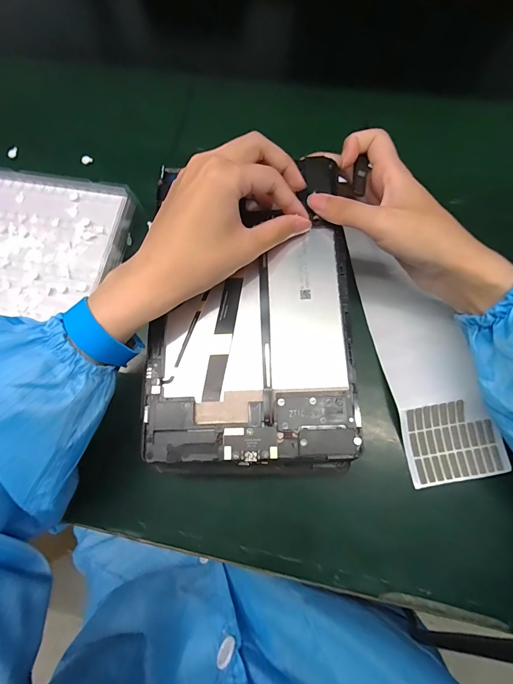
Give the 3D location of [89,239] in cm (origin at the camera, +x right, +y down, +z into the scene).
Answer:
(-16.4, -10.1, 34.2)

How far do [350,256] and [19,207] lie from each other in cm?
34.0

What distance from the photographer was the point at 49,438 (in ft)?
0.694

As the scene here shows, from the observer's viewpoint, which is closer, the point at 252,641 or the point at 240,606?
the point at 252,641

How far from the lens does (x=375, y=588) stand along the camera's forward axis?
10.60 inches

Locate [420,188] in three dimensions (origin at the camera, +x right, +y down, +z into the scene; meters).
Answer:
(0.121, -0.113, 0.254)

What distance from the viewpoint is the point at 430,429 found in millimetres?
293

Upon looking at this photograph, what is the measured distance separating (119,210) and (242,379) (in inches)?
8.59

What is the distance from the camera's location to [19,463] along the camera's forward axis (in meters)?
0.213

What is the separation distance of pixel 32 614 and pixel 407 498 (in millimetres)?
291

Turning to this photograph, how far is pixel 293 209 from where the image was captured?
258mm

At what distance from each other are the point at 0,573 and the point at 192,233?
0.824 feet

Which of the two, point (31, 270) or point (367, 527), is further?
point (31, 270)

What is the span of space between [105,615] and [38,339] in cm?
32.5

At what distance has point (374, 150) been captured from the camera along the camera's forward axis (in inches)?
10.86

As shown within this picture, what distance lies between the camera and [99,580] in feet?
1.432

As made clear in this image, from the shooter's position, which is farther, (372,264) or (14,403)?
(372,264)

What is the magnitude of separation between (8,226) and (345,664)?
462mm

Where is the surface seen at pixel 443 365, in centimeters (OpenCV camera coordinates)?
(16.3, 2.0, 30.2)

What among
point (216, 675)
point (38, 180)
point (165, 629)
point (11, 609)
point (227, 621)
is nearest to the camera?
point (11, 609)

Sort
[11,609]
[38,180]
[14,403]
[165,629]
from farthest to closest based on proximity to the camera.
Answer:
[38,180], [165,629], [11,609], [14,403]

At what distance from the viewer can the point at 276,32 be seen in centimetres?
53.1

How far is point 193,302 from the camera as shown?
26.7 centimetres
